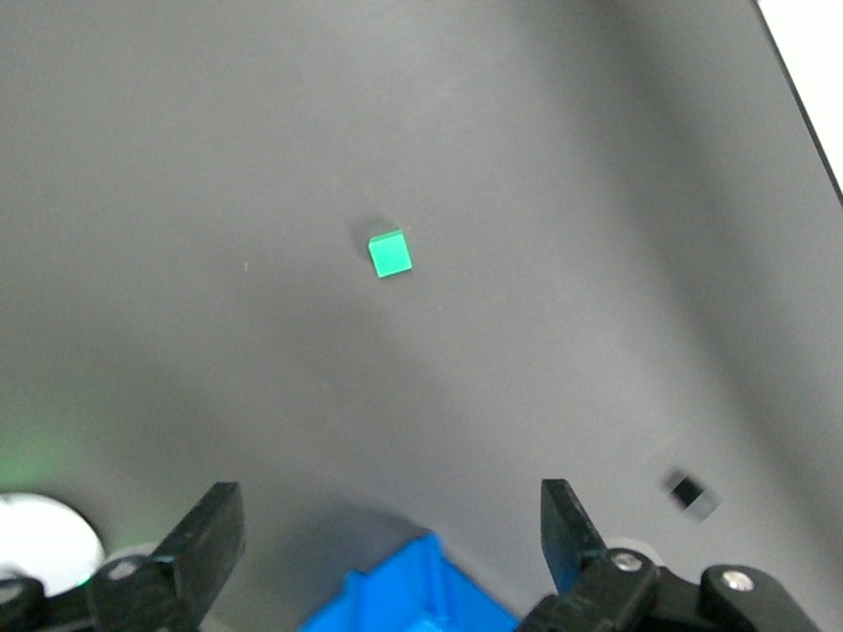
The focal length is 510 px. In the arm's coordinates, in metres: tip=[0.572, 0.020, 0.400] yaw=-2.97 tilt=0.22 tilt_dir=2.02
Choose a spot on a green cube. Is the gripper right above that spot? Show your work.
Green cube: at (390, 256)
Spot straight below the gripper: (392, 269)
Error right in the image ≈ -0.002 m
Error up in the image ≈ 0.014 m
Image right, in the arm's axes = (cos(yaw), sin(yaw)) = (cos(-2.97), sin(-2.97)) = (-0.985, -0.171)
Image up, in the arm's axes = (-sin(yaw), cos(yaw)) = (0.171, -0.985)
Move = error right * image right + error up * image up = -0.002 * (-0.985, -0.171) + 0.014 * (0.171, -0.985) = (0.004, -0.013) m
Goal = tip + move = (0.572, 0.020) + (0.004, -0.013) = (0.576, 0.007) m
Length of the move = sqrt(0.004^2 + (-0.013)^2) = 0.014 m
Lined up (within 0.02 m)? 0.014 < 0.02, so yes
